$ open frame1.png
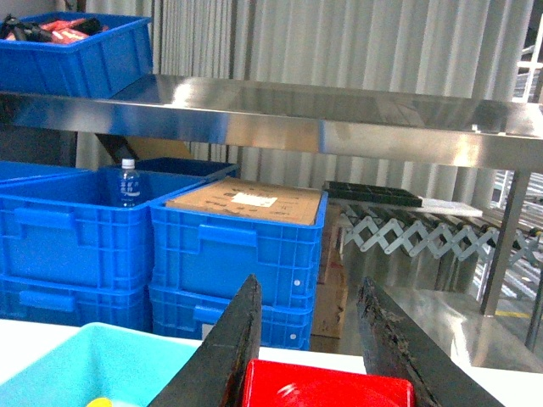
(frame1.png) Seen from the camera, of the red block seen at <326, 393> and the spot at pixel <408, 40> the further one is the spot at pixel <408, 40>.
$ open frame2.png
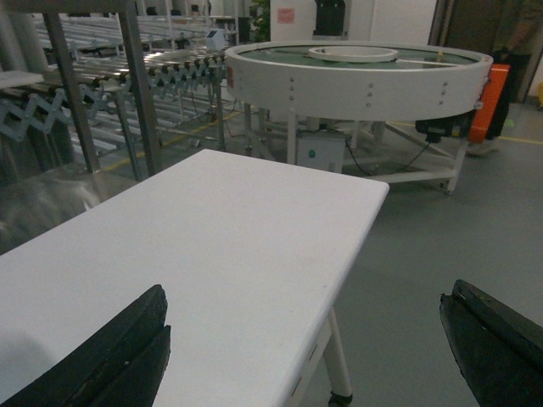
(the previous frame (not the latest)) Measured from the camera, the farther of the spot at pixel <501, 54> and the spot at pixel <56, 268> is the spot at pixel <501, 54>.
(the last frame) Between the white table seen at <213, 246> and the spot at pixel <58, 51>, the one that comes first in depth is the white table seen at <213, 246>.
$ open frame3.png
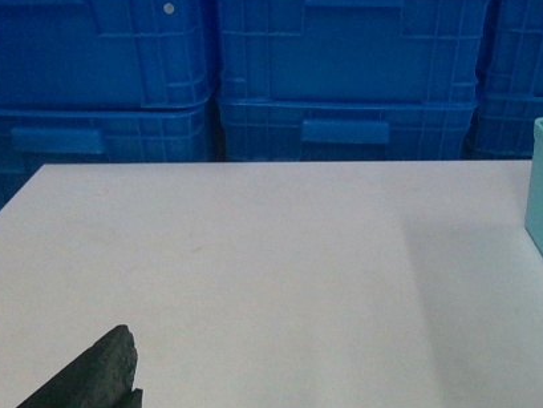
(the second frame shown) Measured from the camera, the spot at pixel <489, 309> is 85 mm away.
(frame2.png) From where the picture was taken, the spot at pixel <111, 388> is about 74 mm away.
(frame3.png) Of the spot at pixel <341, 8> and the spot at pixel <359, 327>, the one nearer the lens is the spot at pixel <359, 327>.
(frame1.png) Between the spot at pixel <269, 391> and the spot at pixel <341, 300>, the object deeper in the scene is the spot at pixel <341, 300>.
